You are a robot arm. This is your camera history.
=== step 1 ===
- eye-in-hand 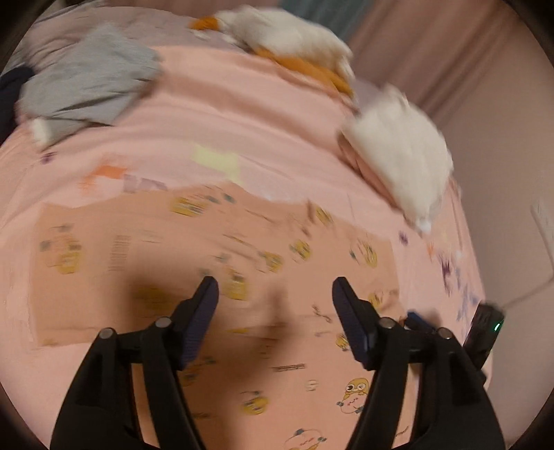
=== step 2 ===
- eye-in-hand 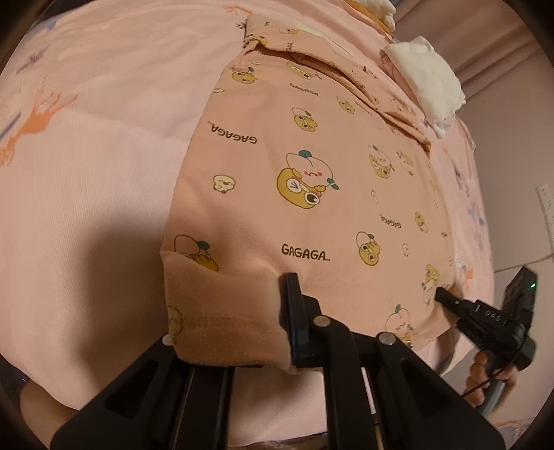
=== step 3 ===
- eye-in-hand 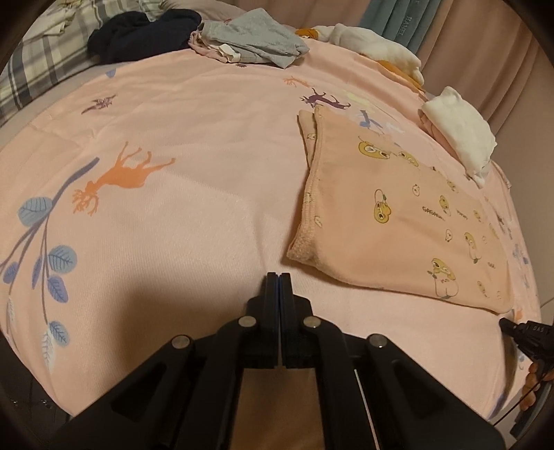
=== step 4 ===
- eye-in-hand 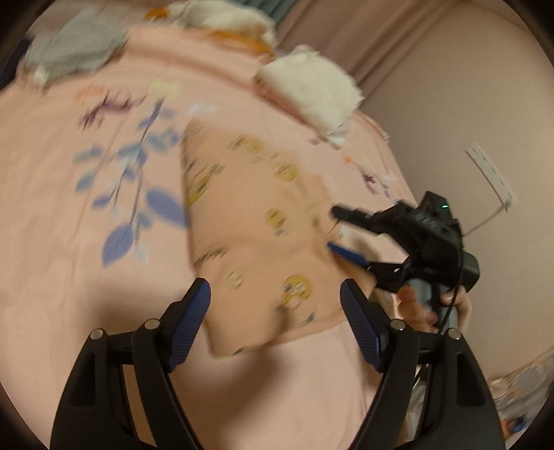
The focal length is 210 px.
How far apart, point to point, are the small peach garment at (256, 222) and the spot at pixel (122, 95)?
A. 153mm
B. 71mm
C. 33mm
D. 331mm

D

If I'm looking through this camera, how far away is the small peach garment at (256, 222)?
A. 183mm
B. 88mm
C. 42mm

A

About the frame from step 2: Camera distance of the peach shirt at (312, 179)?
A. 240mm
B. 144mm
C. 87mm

B

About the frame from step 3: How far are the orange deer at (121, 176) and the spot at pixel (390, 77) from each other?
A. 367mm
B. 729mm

B

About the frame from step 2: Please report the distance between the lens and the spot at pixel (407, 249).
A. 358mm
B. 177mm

B

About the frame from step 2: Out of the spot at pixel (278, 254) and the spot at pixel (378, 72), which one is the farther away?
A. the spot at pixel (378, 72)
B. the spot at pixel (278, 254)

A

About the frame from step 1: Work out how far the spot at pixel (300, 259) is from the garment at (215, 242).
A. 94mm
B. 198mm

A

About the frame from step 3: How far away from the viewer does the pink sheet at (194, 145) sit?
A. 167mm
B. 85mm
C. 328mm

A

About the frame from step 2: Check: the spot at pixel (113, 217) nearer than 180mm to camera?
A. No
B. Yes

B

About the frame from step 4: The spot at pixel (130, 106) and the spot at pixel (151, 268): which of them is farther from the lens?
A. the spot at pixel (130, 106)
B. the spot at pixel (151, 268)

A

